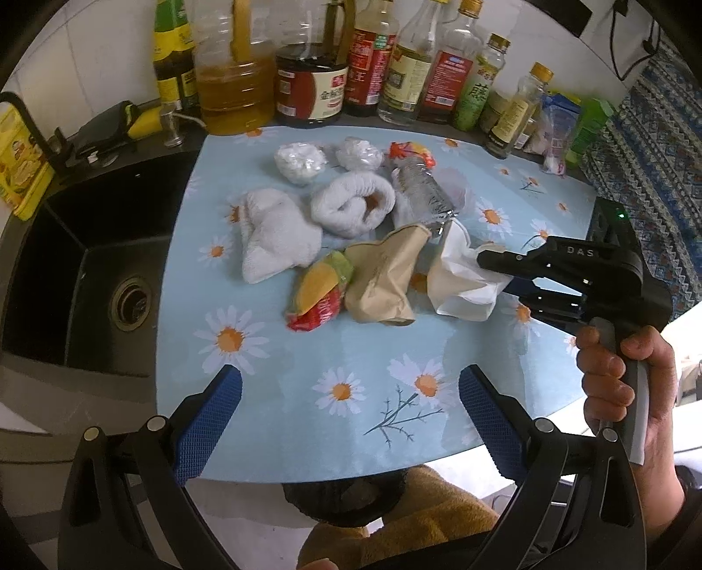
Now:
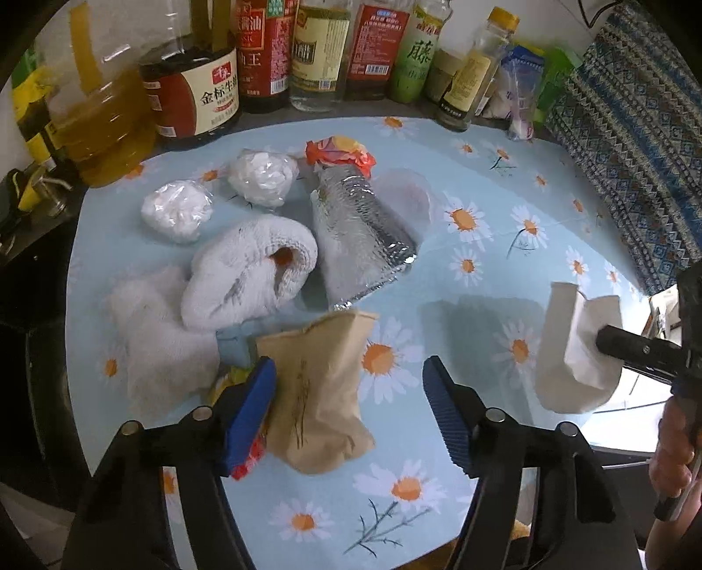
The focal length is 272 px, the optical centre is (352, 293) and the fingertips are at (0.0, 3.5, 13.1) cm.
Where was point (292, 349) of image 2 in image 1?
[372, 250]
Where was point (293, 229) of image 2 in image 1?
[384, 183]
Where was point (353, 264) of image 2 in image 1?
[415, 211]
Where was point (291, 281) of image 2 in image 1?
[375, 216]
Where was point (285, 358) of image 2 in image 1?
[367, 254]
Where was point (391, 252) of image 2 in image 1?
[439, 206]
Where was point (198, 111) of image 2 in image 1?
[316, 103]
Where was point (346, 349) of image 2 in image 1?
[410, 244]
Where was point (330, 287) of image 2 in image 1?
[397, 225]
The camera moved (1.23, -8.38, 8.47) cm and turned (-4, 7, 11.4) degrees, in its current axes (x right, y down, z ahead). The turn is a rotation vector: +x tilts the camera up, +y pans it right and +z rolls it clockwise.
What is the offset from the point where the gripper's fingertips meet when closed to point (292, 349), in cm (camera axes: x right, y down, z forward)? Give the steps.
Match in image 1: (372, 250)
Lens distortion: small
Without the rotation = (372, 250) rotated by (4, -7, -11.4) degrees = (328, 231)
Shift in y = 231 − 349 = -118 px
Pixels from centre = 231 − 293 = -62 px
Depth = (focal length × move down − pixels from centre × move ahead) / shift = (272 × (-8.38) − (-62) × 8.47) / (-118) = (-2279.36 − (-525.14)) / (-118) = -1754.22 / (-118) = 14.9 cm
Right of the camera ≈ -3.4 cm
Down from the camera ≈ 3.2 cm
From the fingertips = (right, down, depth) − fingertips = (-3.4, 3.2, 14.9) − (0.0, 3.5, 13.1) = (-3.4, -0.3, 1.8) cm
Would closing now pinch that exact spot? no
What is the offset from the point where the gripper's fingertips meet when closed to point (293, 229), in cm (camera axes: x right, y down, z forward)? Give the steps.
Match in image 1: (384, 183)
Lens distortion: too large to triangulate
Estimated depth ≈ 14.4 cm
Right of the camera = (x − centre x) × depth / focal length = (293 − 352) × 14.4 / 272 = -3.1 cm
Down from the camera = (y − centre y) × depth / focal length = (229 − 293) × 14.4 / 272 = -3.4 cm
From the fingertips = (right, down, depth) − fingertips = (-3.1, -3.4, 14.4) − (0.0, 3.5, 13.1) = (-3.1, -6.9, 1.3) cm
Would closing now pinch that exact spot? no
